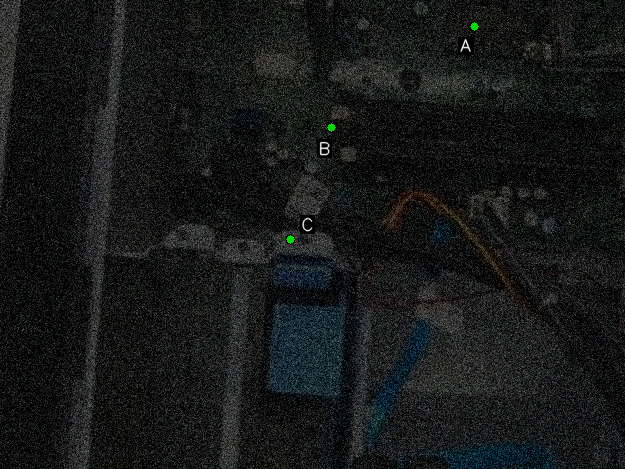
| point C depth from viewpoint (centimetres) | 19.2 |
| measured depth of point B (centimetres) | 33.5 |
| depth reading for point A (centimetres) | 33.4 |
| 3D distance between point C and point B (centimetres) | 15.4 |
